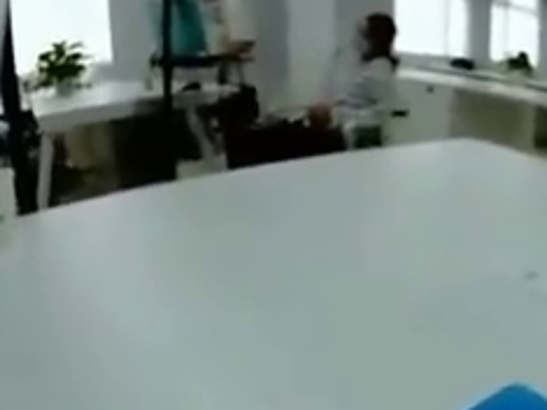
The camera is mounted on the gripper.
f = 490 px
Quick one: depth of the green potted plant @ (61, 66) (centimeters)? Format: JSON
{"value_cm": 263.2}

